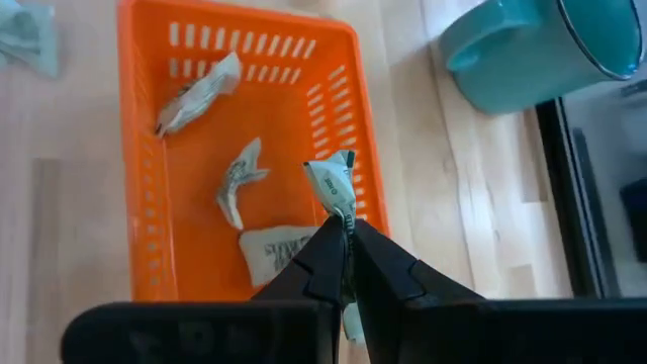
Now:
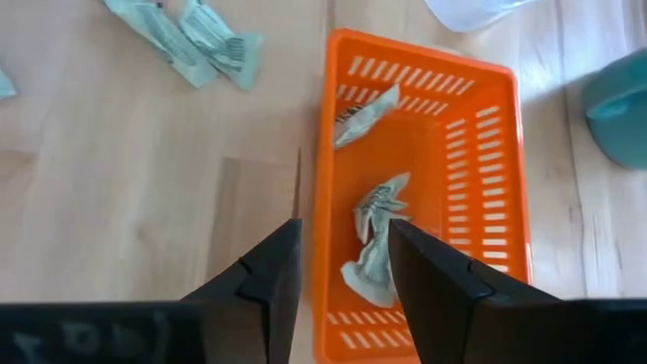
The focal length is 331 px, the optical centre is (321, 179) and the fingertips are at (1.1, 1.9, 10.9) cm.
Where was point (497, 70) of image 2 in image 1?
[334, 26]
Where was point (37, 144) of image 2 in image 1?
out of view
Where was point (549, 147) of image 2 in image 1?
[416, 103]
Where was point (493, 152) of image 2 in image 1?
[346, 114]
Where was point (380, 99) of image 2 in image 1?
[215, 71]
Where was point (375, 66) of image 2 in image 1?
[198, 33]
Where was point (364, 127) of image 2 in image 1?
[200, 105]
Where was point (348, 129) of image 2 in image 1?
[181, 109]
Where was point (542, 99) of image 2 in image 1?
[408, 57]
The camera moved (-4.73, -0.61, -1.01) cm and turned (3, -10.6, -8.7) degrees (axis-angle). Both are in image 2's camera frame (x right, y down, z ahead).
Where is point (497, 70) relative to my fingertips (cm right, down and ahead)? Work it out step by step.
In image 1: (334, 26)
Lens distortion: small
With the camera's turn undone = (334, 26) rotated by (-3, 10.6, 8.7) degrees = (417, 51)
Shift in x = 417 - 497 = -80 px
Pixels from centre = 417 - 321 = 96 px
Depth = (focal length · move right - pixels from centre · move ahead) / shift = (331 · (-4.73) - 96 · (-1.01)) / (-80) = (-1565.63 - (-96.96)) / (-80) = -1468.67 / (-80) = 18.4 cm
Right of the camera ≈ 9.9 cm
Down from the camera ≈ -6.2 cm
From the fingertips = (right, down, depth) - fingertips = (9.9, -6.2, 18.4) - (1.1, 1.9, 10.9) = (8.8, -8.1, 7.5) cm
Would the fingertips close on that exact spot? no
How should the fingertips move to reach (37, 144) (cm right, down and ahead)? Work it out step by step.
In image 1: out of view, so can't triangulate
Depth by eye ≈ 16.0 cm
Right of the camera ≈ -13.9 cm
Down from the camera ≈ -1.8 cm
From the fingertips = (right, down, depth) - fingertips = (-13.9, -1.8, 16.0) - (1.1, 1.9, 10.9) = (-15.0, -3.7, 5.1) cm
Would the fingertips close on that exact spot? no
